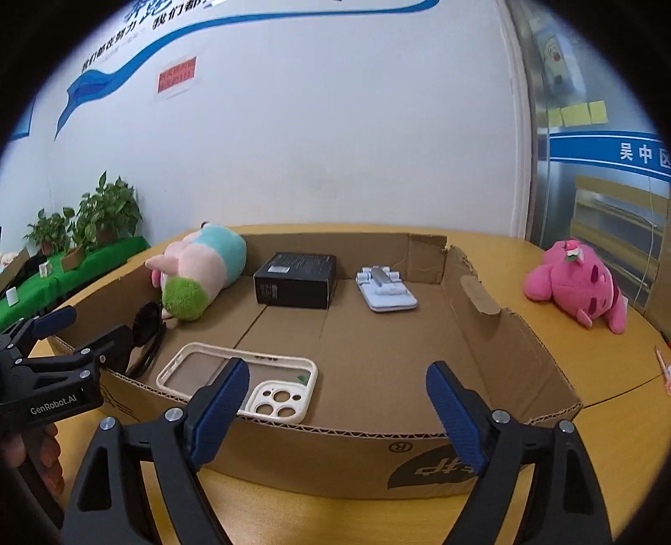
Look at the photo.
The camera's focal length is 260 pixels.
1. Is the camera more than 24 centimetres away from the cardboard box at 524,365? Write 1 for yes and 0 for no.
0
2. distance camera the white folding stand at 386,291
32.8 centimetres.
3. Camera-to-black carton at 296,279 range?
32.5 centimetres.
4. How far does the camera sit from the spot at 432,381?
10.0 centimetres.
